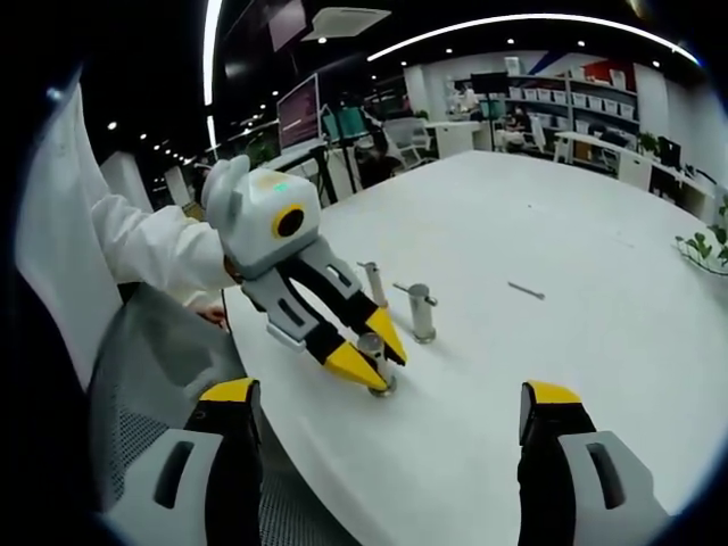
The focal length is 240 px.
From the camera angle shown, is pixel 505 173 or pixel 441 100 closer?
pixel 505 173

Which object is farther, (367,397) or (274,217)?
(367,397)

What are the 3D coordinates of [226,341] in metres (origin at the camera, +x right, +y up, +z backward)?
(-0.233, -0.098, -0.305)

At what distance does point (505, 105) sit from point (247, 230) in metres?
5.571

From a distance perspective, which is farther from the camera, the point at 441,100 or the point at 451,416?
the point at 441,100

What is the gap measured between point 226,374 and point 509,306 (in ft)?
1.216

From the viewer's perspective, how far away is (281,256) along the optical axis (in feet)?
0.566

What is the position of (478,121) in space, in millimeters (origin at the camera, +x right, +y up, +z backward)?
(1677, 2669, -3212)

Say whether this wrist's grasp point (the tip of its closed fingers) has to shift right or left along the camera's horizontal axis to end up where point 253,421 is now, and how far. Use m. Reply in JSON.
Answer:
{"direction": "left", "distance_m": 0.055}

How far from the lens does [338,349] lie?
0.160 metres

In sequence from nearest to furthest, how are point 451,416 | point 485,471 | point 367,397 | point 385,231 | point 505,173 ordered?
point 485,471 < point 451,416 < point 367,397 < point 385,231 < point 505,173

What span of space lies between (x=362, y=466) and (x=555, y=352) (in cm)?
21.1

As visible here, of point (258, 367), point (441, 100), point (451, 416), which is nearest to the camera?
point (451, 416)

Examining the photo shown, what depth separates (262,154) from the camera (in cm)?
272.9

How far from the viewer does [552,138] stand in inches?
121.61

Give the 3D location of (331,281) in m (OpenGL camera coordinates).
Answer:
(-0.038, -0.003, -0.189)

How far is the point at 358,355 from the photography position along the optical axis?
16.3cm

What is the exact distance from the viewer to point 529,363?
0.622 feet

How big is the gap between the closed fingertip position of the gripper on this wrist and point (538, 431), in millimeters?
85

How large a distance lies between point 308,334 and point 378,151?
252.0 centimetres

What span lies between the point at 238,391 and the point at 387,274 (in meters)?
0.283

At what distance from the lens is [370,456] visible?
15.8 cm

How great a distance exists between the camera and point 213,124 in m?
3.409

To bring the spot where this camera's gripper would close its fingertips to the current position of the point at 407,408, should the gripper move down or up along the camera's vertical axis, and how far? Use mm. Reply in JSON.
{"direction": "down", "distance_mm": 54}

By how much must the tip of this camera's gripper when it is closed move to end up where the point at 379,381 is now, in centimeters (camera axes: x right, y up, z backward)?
(-0.4, -1.2, -3.5)

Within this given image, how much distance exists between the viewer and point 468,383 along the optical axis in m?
0.194
